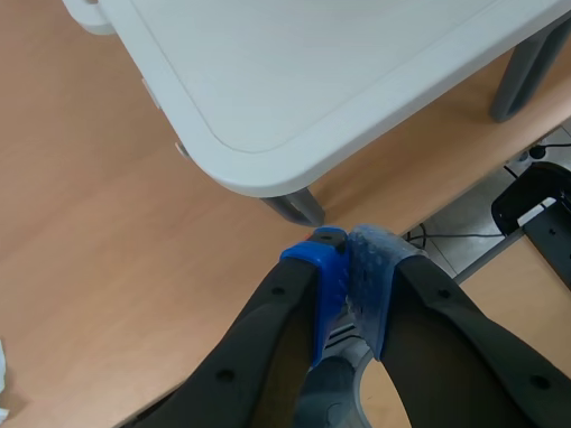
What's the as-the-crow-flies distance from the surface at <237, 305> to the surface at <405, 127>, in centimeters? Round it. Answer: 28 centimeters
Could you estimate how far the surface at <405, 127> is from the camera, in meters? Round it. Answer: 0.49 meters
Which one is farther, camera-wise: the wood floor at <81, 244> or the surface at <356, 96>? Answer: the wood floor at <81, 244>
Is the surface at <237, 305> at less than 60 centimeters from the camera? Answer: yes
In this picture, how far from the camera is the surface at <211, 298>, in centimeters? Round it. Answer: 52 centimeters
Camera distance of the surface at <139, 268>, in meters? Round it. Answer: 0.55 meters
